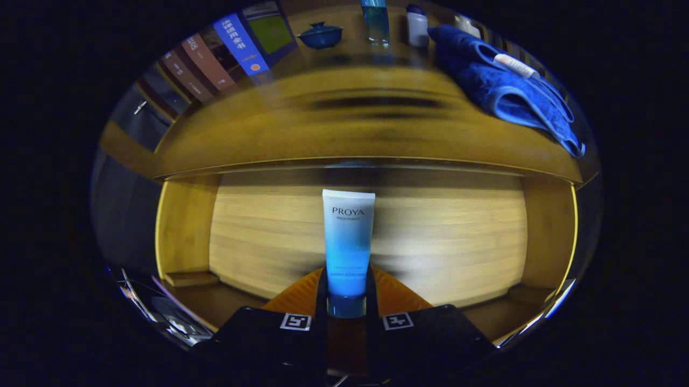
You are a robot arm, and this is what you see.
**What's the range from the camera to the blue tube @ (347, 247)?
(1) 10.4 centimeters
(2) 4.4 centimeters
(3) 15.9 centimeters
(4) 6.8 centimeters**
1

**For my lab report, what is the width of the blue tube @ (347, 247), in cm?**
2.9 centimeters

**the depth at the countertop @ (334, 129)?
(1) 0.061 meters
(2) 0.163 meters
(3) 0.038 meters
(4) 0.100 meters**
4

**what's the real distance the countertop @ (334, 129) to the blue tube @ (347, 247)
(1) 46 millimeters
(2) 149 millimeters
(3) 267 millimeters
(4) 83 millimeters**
4

